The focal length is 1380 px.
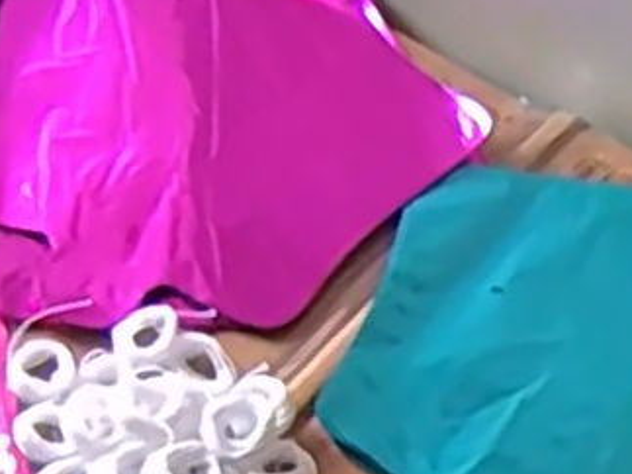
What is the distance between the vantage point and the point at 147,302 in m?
0.560

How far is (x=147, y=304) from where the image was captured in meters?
0.559

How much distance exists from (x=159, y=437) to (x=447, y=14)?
0.310m

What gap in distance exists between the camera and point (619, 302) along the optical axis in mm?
595

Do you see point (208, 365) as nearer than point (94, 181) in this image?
Yes

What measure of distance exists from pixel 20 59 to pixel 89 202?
10.4cm

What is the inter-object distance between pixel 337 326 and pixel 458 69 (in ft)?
0.636

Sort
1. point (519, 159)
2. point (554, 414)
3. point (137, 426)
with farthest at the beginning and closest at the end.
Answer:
1. point (519, 159)
2. point (554, 414)
3. point (137, 426)

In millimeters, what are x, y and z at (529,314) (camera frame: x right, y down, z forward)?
(88, 32, 584)

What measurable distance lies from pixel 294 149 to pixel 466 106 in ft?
0.279

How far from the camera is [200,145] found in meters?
0.632

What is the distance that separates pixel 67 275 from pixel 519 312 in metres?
0.189

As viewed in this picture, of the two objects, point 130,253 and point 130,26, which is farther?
point 130,26

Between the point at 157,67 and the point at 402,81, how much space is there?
119 millimetres

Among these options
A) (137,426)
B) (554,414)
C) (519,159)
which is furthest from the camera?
(519,159)

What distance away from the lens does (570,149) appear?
2.194 ft

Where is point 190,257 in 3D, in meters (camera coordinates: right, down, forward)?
(-0.053, 0.009, 0.582)

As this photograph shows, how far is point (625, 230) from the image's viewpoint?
0.627 metres

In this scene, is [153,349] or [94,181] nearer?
[153,349]

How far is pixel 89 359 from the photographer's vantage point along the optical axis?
0.537 m

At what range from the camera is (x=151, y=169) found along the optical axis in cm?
61.4

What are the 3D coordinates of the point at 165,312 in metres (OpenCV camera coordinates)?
(-0.061, 0.030, 0.555)

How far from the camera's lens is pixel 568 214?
0.632 m
